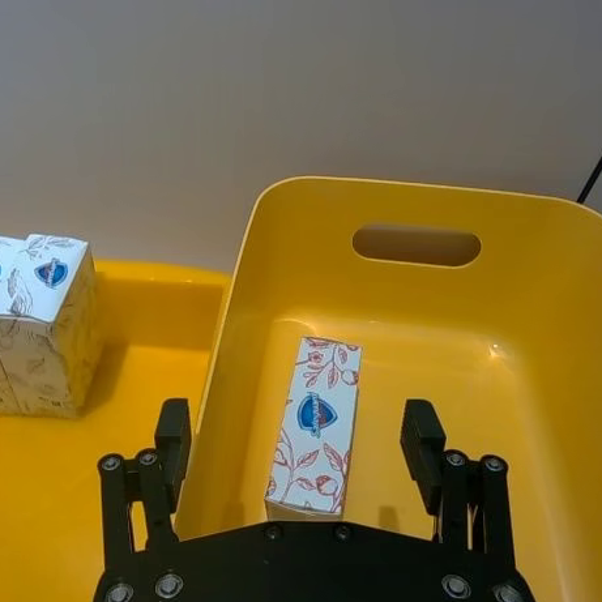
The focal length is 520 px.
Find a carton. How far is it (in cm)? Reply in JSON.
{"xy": [311, 460], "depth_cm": 24.4}
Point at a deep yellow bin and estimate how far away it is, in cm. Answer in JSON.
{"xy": [541, 342], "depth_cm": 33.5}
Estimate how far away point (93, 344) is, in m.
0.325
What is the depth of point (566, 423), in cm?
30.0
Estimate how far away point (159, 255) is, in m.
0.386
